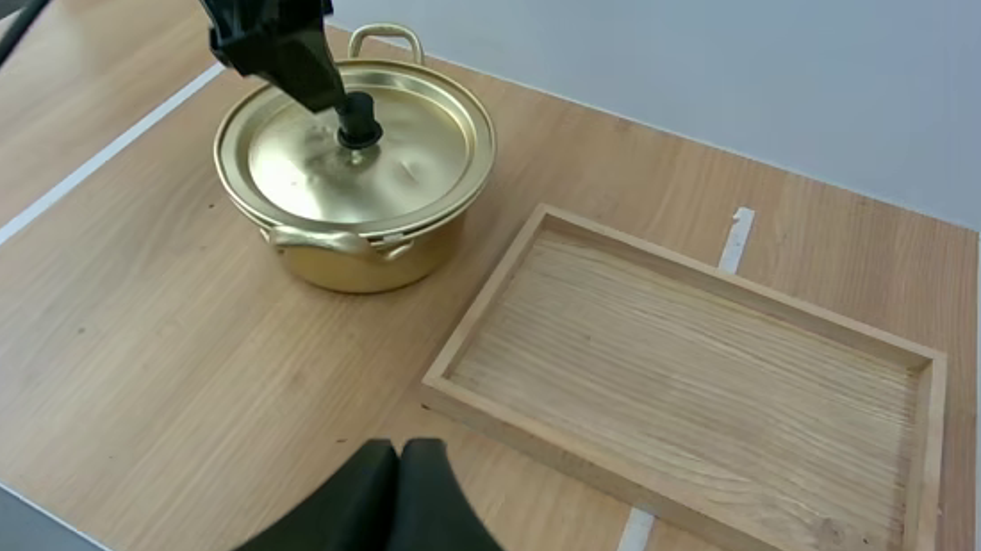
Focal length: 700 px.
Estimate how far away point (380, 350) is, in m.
0.416
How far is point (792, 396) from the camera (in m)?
0.395
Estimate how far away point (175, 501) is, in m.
0.352
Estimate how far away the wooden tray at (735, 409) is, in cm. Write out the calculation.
Actual span ≈ 25.9 cm
Edges: (485, 287), (937, 500)
Span in the image = √((937 − 485)² + (500 − 287)²) = 500 px
Distance = focal length × actual span ÷ span in the image = 700 × 25.9 ÷ 500 = 36.3 cm
